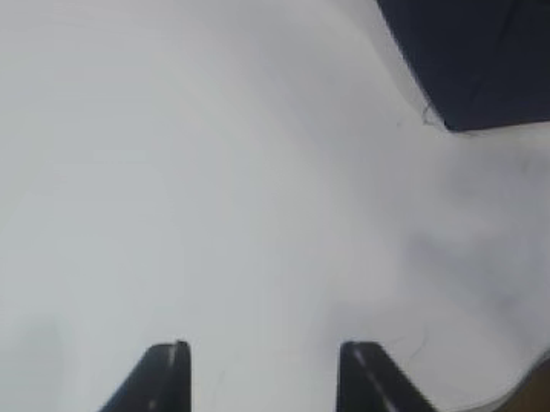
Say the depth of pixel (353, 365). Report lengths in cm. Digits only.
10.9

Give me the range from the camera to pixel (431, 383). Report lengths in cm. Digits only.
36.9

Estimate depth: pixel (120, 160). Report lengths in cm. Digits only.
45.1

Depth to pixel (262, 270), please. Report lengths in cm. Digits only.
40.5

